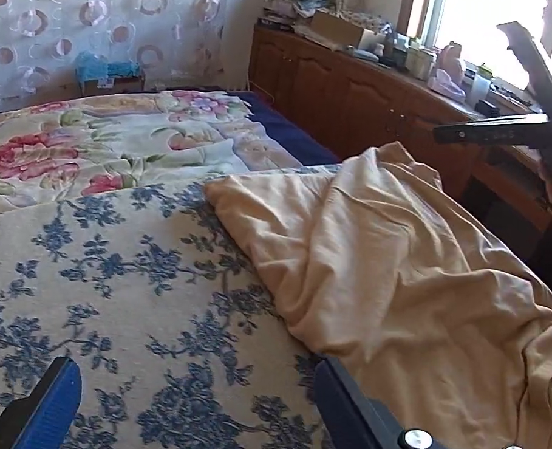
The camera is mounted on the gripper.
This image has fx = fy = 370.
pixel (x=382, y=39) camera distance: 162.5 cm
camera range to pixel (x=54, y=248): 22.1 cm
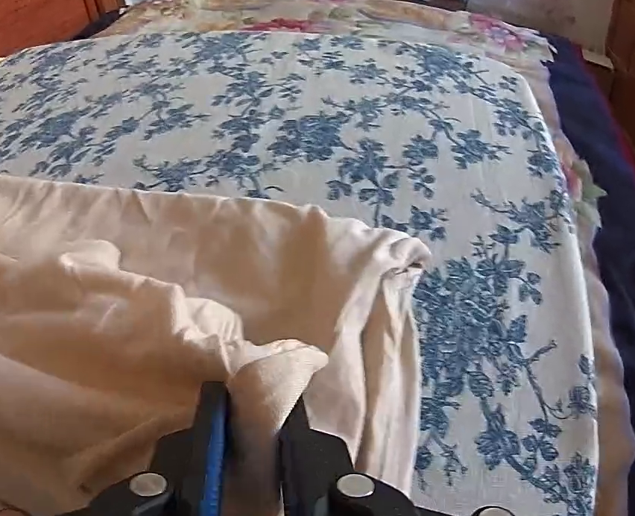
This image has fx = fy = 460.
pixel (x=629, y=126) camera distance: 147.6 cm
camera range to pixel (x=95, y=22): 127.1 cm
